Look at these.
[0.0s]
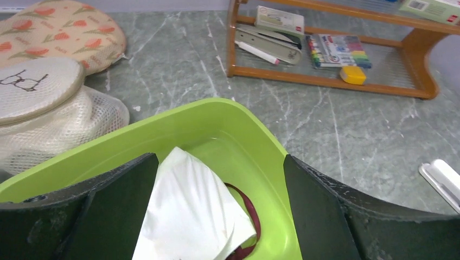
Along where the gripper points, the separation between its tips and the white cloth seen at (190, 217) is 1.9 centimeters.
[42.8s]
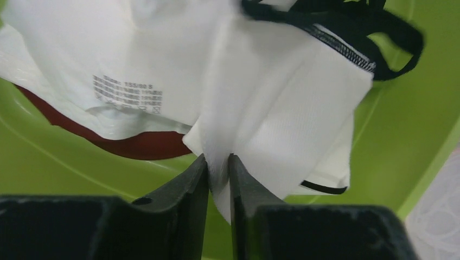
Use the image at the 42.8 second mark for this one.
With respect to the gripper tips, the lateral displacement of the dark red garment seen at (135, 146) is 7.2 centimeters to the left.
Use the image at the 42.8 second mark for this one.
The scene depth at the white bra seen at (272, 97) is 15.0 centimeters.
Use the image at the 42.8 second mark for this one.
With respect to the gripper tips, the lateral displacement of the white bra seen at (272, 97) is 3.3 centimeters to the right.
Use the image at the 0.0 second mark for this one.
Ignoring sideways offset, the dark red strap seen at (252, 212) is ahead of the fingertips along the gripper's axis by 4.7 centimeters.
